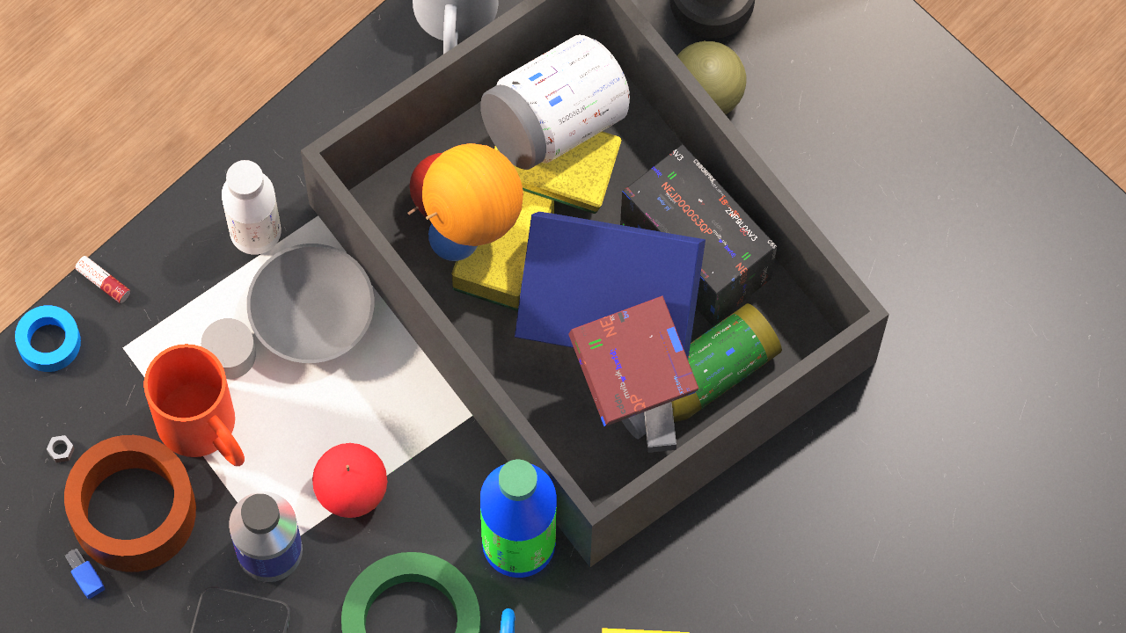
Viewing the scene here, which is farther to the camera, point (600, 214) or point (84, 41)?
point (84, 41)

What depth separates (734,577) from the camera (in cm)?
294.5

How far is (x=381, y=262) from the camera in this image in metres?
2.93

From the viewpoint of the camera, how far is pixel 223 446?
9.681 feet

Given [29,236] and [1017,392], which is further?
[29,236]

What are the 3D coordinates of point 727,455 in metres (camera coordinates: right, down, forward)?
(0.135, 0.114, 2.938)

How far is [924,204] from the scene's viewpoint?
305.8 centimetres

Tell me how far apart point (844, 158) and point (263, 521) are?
609 mm

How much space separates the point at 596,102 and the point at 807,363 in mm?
280

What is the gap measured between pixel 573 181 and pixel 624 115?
0.07m

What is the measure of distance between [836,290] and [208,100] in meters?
1.26

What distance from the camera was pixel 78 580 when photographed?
2.93 metres

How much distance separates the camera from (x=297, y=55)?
404.0 cm

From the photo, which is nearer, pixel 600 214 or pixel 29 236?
pixel 600 214

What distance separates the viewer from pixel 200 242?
9.978ft

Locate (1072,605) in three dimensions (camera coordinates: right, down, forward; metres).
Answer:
(0.418, 0.237, 2.938)

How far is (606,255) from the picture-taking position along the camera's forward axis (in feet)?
9.61
